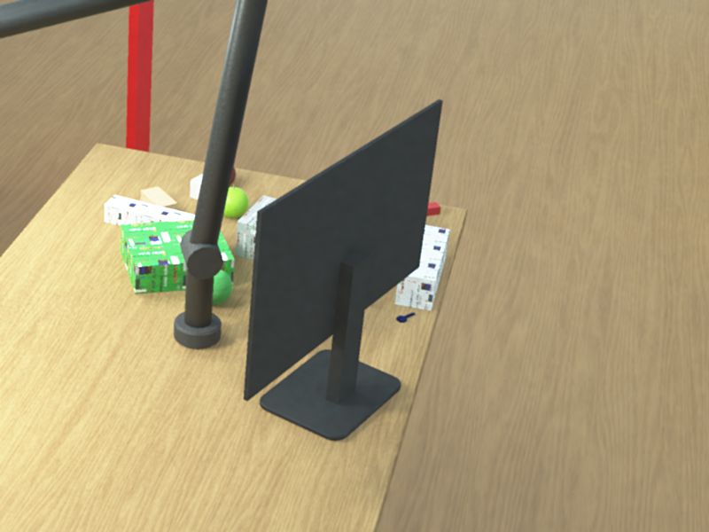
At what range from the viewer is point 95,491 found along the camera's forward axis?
2243mm

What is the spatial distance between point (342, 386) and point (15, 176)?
2.57m

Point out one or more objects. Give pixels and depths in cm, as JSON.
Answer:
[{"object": "box", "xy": [428, 274], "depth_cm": 277.0}]

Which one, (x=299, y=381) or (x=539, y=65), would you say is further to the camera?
(x=539, y=65)

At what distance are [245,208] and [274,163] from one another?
201.9cm

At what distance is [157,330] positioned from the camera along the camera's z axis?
103.95 inches

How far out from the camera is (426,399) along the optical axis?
12.808 feet

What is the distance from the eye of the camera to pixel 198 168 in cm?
320.3

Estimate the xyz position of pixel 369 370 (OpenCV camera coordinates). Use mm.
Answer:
(26, 182, 2579)

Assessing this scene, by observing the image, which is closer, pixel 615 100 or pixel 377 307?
pixel 377 307

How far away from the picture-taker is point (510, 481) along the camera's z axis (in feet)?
11.93

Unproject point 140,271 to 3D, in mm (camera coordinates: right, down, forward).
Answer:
(-394, 11, 2715)

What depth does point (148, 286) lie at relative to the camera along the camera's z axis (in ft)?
8.98

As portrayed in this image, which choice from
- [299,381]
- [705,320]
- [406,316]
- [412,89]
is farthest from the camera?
[412,89]

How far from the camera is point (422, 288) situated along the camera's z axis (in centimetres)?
276.8

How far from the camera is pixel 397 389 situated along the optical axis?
8.333 ft

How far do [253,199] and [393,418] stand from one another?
2.598 ft

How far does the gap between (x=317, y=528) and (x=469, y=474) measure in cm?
146.9
